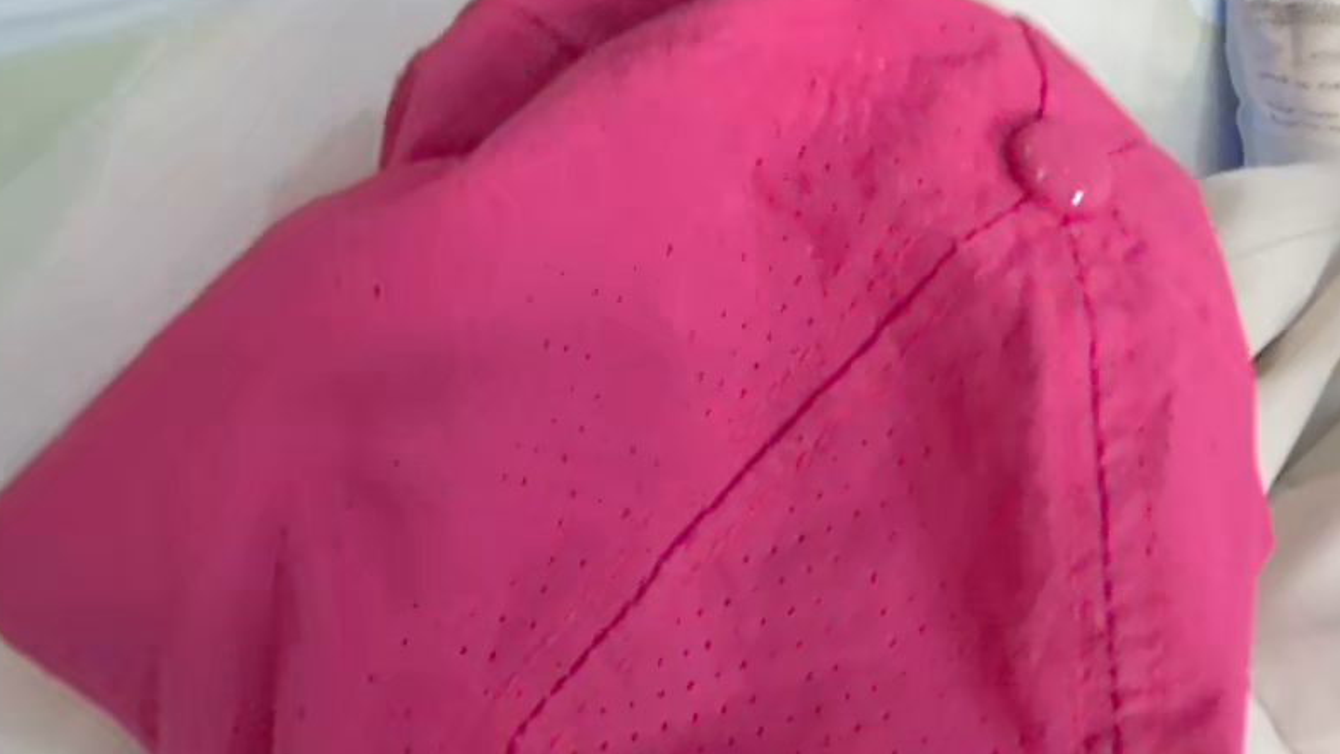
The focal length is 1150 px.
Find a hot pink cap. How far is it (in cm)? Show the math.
Location: (650, 546)
Edges: (26, 651), (1246, 651)
Span in pixels = 1246 - 26 = 1220 px
Real span ≈ 14.9 cm
Depth = focal length * real span / span in pixels = 1150 * 14.9 / 1220 = 14.0 cm
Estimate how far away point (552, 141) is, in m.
0.146
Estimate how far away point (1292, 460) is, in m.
0.269
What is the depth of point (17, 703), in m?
0.151
